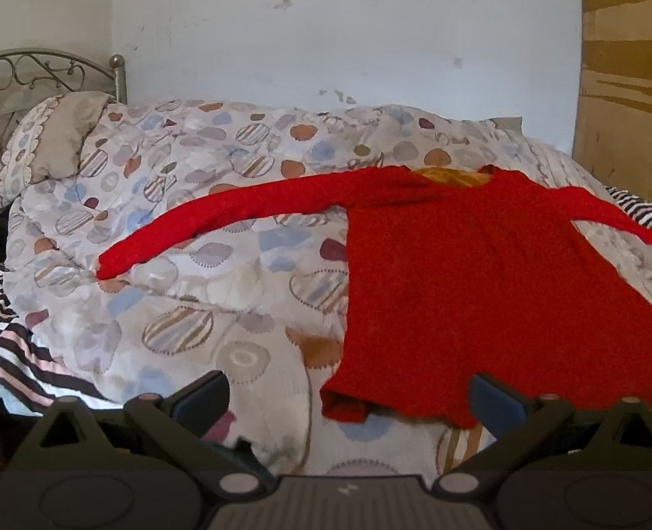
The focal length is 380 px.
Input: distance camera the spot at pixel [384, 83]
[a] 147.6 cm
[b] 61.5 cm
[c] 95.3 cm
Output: [a]
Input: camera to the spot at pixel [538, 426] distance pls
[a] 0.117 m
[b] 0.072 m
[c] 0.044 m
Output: [b]
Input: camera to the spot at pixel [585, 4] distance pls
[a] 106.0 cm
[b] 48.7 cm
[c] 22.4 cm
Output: [a]
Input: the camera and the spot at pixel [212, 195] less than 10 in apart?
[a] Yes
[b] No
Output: [b]
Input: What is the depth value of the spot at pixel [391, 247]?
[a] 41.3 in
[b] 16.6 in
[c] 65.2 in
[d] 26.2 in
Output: [b]
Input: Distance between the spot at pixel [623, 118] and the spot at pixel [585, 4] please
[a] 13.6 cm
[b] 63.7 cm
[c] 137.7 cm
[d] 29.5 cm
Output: [b]
